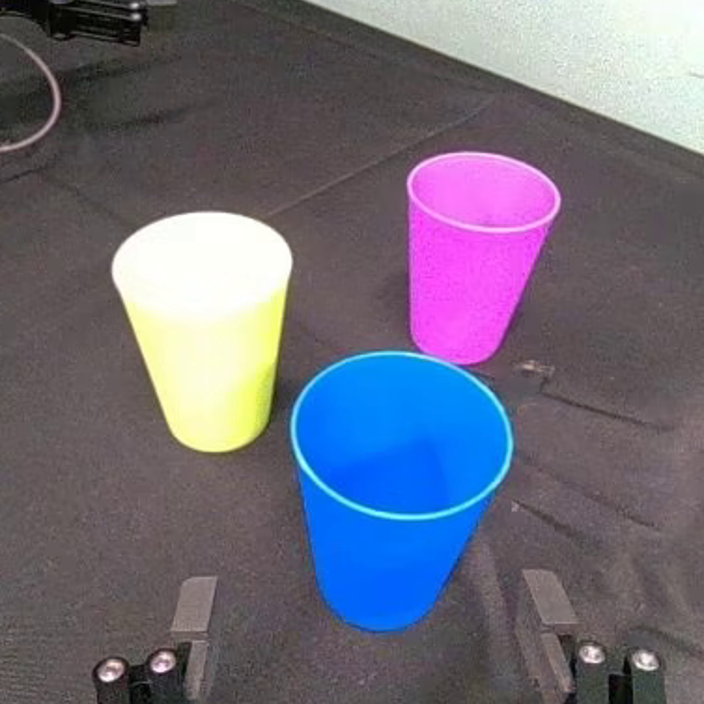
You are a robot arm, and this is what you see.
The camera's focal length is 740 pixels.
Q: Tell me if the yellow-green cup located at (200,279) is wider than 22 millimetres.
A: Yes.
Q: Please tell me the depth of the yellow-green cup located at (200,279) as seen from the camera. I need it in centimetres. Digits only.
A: 29.6
